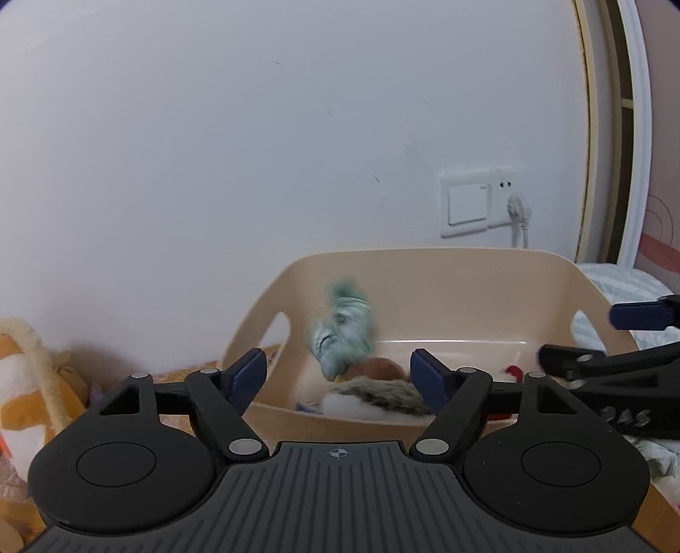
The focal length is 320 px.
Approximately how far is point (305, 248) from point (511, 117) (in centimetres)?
35.3

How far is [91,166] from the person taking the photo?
0.795 feet

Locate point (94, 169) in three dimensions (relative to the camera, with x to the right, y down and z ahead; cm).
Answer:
(-25.6, -11.5, 24.5)

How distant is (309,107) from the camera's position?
0.295 meters

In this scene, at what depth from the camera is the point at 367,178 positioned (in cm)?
35.0

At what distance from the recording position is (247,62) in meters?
0.253

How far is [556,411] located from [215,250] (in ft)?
1.100

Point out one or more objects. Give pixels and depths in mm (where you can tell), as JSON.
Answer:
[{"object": "orange-and-white soft toy", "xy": [25, 383]}, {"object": "beige plastic bin", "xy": [446, 272], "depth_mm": 320}, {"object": "green scrunchie", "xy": [342, 329]}]

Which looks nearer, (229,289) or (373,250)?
(373,250)

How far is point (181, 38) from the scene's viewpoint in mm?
218

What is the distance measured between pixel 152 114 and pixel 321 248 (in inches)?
9.58

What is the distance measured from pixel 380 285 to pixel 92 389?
40.8cm

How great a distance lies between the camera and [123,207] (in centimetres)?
27.5

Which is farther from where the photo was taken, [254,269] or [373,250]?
[254,269]

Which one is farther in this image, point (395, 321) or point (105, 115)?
point (395, 321)

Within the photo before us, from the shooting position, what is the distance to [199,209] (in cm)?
30.7

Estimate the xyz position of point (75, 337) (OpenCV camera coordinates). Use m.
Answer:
(-0.350, 0.078, 0.308)

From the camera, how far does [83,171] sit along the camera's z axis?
0.240 m
